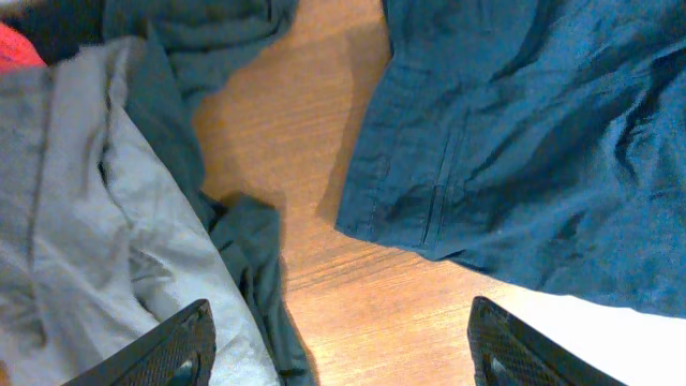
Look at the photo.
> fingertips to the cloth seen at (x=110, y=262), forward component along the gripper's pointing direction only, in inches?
About 7.0 inches.
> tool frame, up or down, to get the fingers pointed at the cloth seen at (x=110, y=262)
Move the gripper down.
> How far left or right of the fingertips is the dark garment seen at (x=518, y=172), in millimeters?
It's 189 millimeters right.
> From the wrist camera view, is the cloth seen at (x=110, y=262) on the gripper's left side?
yes
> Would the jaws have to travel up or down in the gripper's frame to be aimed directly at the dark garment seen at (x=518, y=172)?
The gripper should go down.
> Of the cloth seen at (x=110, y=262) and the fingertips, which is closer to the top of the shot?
The cloth seen at (x=110, y=262) is closer to the top edge than the fingertips.
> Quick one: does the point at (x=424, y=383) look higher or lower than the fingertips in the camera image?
The point at (x=424, y=383) is lower in the camera image.
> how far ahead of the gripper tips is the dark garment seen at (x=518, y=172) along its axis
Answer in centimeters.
It's 27.7 centimeters.
